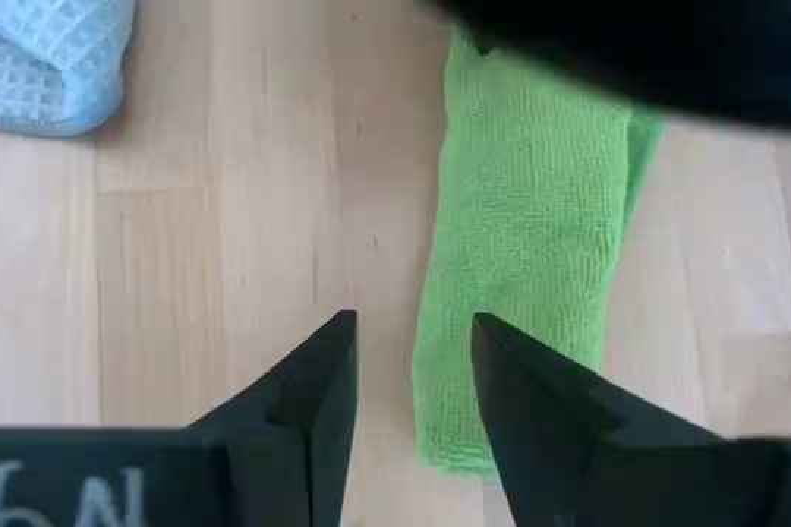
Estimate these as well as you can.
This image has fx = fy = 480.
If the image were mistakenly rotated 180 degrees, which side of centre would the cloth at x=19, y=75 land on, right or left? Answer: right
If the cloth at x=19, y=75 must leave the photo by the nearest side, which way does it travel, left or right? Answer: left
